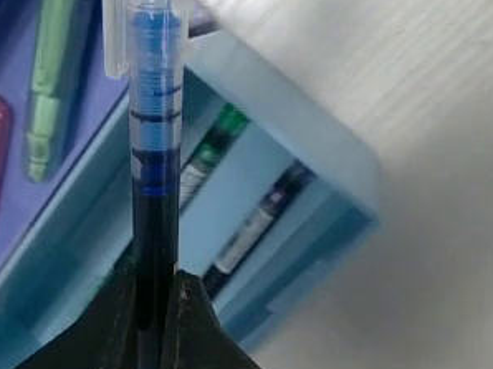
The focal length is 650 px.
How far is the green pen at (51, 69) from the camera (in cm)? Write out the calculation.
Actual size ~ 1.6 cm
Opposite edges: (33, 67), (78, 72)
Size in the image = sqrt((78 - 33)**2 + (72 - 67)**2) = 45 px
Distance from the camera = focal length * actual size / size in the image = 650 * 1.6 / 45 = 23.1 cm
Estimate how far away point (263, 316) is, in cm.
19.3
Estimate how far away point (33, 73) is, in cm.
23.0
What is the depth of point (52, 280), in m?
0.282
